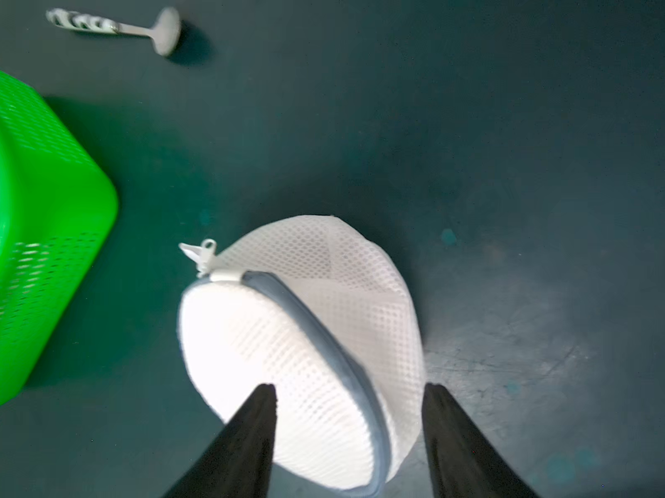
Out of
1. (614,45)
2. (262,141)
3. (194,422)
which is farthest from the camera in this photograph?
(194,422)

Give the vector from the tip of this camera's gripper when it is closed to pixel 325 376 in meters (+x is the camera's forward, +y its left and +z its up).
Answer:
(0.042, 0.008, -0.009)

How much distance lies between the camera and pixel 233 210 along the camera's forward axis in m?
0.255

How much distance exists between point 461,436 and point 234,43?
30.1 centimetres

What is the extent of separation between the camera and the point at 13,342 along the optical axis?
0.302m

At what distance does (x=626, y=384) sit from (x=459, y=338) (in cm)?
9.7

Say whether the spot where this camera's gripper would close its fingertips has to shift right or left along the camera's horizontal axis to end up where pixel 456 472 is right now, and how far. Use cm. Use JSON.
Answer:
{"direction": "right", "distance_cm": 2.6}

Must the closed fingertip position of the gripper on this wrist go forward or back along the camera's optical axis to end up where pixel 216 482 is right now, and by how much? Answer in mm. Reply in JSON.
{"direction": "back", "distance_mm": 36}

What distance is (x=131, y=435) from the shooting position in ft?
1.040

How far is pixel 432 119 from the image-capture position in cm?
19.5

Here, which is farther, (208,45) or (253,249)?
(208,45)

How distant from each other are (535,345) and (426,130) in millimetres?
155

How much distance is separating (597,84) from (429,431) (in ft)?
0.696

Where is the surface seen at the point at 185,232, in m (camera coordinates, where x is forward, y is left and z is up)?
(0.276, 0.141, 0.016)

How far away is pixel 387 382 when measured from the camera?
15.0 cm

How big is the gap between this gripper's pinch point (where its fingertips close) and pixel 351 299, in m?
0.065

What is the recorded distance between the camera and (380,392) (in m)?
0.144

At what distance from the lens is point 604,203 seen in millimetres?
164

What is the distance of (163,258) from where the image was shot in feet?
0.943

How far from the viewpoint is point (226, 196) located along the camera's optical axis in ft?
0.843

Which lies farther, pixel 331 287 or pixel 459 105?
pixel 459 105

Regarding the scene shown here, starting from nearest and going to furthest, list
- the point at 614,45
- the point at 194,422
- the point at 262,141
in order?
the point at 614,45
the point at 262,141
the point at 194,422

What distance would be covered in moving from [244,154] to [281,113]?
0.154ft

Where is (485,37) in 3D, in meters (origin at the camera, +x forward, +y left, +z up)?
(0.182, -0.104, 0.134)

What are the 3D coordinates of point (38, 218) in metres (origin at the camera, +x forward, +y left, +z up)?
(0.229, 0.228, 0.022)

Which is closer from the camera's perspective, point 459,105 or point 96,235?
point 459,105

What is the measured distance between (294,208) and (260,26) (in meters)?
0.149
